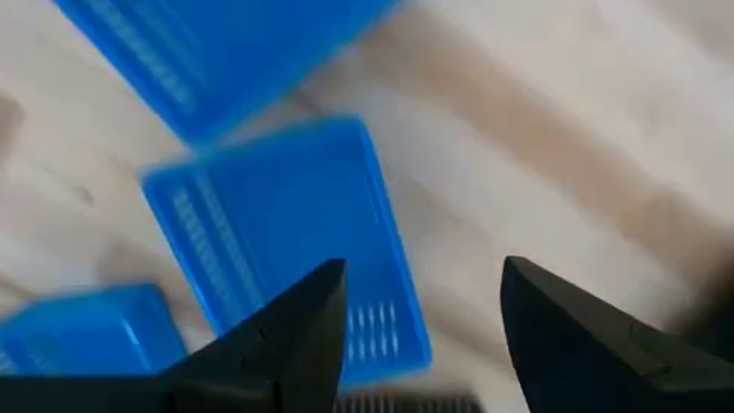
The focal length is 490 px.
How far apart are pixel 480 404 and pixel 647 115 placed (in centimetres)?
24.6

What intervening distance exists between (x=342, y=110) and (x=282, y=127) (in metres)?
0.037

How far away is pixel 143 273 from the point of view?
1.085 ft

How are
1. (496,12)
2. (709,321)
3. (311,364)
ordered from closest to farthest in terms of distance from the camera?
(311,364) < (496,12) < (709,321)

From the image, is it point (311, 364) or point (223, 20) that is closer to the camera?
point (311, 364)

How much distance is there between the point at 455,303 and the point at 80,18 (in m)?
0.276

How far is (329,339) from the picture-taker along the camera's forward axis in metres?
0.084

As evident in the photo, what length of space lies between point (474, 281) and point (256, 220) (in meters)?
0.152

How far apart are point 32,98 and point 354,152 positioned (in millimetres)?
187

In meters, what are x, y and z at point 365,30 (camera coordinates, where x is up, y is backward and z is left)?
(0.096, -0.262, 0.001)

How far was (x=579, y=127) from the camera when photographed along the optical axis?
28.6 centimetres

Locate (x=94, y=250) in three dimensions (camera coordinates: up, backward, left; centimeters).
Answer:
(-2.9, -32.3, 18.0)

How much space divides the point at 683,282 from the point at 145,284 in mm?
373

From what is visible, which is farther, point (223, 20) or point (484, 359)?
point (484, 359)

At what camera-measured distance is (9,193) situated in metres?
0.305

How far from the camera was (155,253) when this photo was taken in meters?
0.324

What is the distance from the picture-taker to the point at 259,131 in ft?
0.941

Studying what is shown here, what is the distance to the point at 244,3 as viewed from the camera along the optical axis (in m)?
0.257

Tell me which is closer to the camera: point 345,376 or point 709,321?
point 345,376

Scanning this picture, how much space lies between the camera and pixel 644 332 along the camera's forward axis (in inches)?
2.75

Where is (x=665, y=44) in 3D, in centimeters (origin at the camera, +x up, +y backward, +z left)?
(9.1, -26.5, -16.8)

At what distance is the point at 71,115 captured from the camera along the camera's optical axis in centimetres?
28.3

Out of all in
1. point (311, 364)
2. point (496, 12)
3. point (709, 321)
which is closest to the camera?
point (311, 364)
